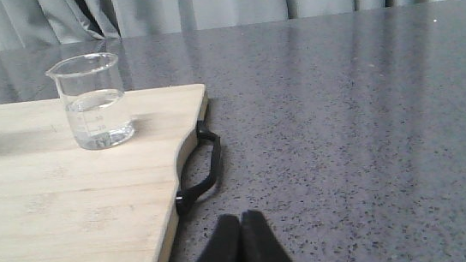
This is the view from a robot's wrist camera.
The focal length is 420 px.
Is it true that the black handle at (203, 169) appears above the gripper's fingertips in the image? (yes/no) yes
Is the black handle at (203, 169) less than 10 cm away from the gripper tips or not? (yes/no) no
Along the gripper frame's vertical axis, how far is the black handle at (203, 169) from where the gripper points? 6.6 cm down
